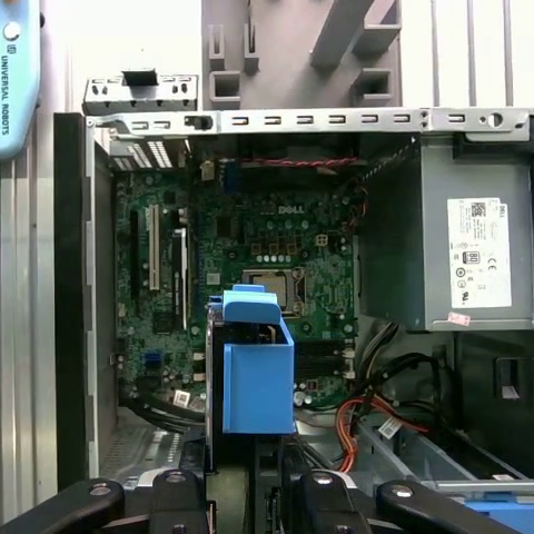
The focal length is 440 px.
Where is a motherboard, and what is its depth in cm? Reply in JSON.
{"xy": [190, 250], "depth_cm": 39.6}
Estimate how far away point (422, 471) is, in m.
0.399
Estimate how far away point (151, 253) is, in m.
0.439
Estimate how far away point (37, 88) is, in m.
0.438
